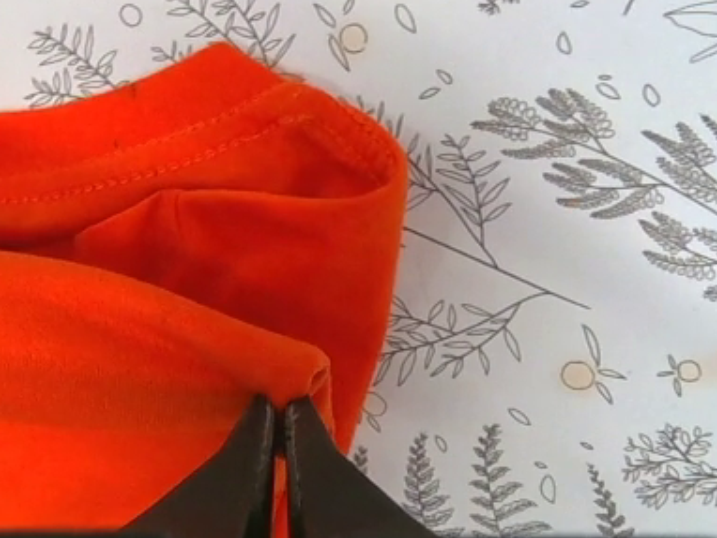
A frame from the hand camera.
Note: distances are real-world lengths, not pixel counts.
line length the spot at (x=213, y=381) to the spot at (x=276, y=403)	2 cm.
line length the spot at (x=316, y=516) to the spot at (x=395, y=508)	1 cm.
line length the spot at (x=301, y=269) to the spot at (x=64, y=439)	7 cm.
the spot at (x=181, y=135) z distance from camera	20 cm.
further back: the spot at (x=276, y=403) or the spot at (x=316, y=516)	The spot at (x=276, y=403).
